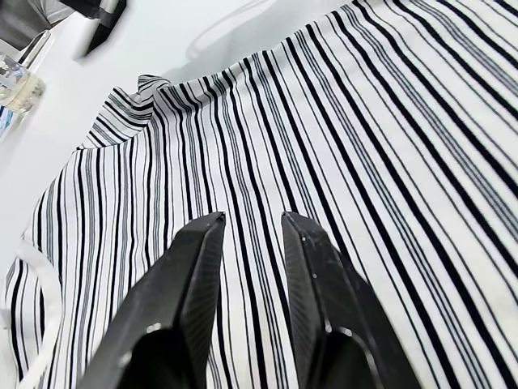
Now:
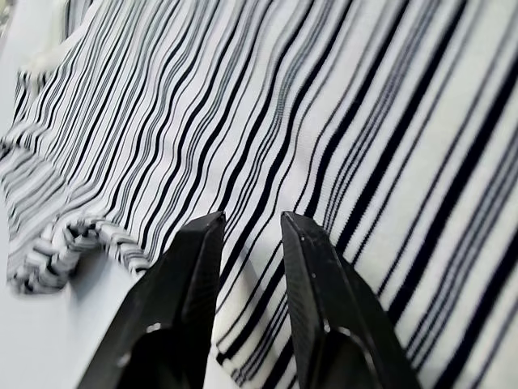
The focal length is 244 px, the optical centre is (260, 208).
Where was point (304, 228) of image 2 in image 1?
on the gripper
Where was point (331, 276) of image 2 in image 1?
on the gripper
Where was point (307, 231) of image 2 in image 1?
on the gripper
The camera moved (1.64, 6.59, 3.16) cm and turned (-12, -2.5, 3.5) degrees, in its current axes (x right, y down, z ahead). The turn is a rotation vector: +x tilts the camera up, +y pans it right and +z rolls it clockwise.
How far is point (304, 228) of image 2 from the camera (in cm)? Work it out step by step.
In image 1: it moves with the camera, so can't triangulate
Depth by eye ≈ 7.4 cm
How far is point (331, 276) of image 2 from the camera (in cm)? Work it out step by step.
In image 1: it moves with the camera, so can't triangulate
Depth by eye ≈ 6.1 cm
